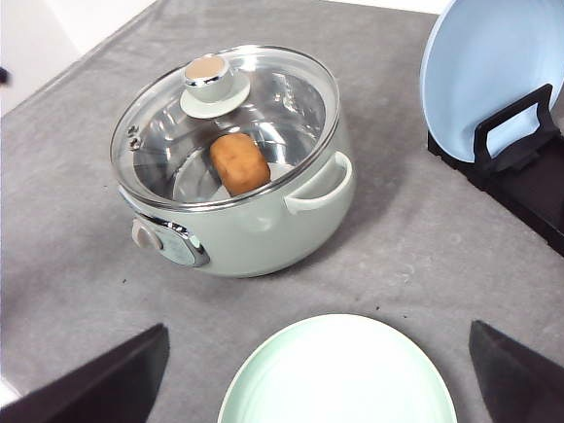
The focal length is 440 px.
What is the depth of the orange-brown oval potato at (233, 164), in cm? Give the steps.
Actual span ≈ 5.1 cm
Edge pixels: (218, 172), (260, 152)
Span in the image = √((260 - 218)² + (172 - 152)²) = 47 px
Depth = focal length × actual span / span in the image = 440 × 5.1 / 47 = 47.7 cm
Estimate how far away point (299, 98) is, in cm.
50.7
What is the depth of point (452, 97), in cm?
48.1
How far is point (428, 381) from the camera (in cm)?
38.0
